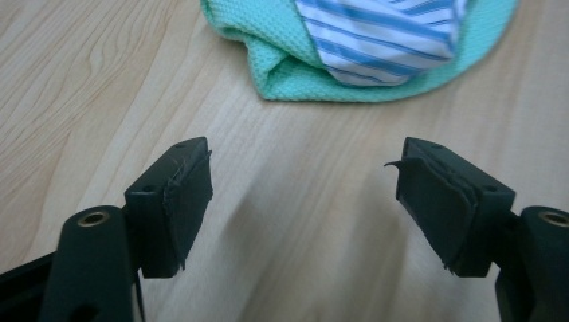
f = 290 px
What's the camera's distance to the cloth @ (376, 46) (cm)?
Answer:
11.7
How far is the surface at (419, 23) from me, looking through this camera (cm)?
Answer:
11.5
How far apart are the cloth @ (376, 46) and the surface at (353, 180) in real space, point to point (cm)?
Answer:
5.5
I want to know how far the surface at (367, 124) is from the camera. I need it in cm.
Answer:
12.9
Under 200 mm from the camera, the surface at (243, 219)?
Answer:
Yes.
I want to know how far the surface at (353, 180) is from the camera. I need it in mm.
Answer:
119
